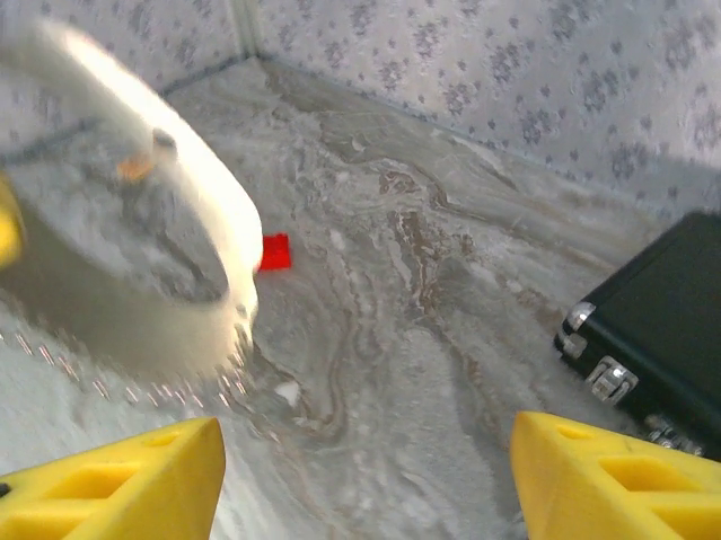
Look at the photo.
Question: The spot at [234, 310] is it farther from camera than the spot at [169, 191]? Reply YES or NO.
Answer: NO

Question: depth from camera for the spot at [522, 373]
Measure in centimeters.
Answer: 36.6 cm

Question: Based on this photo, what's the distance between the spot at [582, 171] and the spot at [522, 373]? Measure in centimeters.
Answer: 31.2 cm

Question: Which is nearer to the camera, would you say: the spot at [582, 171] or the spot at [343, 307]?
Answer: the spot at [343, 307]

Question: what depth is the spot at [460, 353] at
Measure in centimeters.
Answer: 38.0 cm

